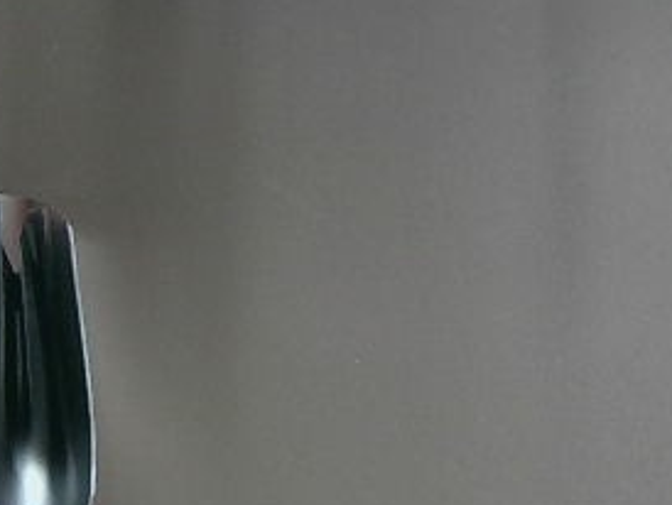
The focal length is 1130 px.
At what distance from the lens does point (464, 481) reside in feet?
1.271

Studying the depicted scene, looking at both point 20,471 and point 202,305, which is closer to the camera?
point 20,471

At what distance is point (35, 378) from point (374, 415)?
0.373 feet

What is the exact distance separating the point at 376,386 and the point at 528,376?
53 millimetres

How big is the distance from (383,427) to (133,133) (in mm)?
134

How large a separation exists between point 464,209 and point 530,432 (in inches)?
3.21

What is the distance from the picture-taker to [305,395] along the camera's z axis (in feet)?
1.275

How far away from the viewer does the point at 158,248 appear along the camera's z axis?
393mm

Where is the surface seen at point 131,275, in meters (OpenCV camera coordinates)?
(-0.070, 0.008, 0.392)

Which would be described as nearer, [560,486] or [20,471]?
[20,471]

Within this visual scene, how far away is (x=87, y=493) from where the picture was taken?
0.354 m

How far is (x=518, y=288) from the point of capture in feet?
1.302

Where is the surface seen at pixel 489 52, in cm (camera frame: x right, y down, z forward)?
(5.4, -7.0, 40.7)

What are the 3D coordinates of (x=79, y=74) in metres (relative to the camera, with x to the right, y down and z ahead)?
(-0.088, -0.061, 0.400)

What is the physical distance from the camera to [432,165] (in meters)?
0.401

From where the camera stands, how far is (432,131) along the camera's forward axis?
1.320ft

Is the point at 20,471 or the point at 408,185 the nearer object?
the point at 20,471

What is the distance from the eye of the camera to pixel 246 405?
38.7 cm

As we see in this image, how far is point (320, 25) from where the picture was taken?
1.330 ft

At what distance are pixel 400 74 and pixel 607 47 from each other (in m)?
0.075

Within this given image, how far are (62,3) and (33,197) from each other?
0.068 meters
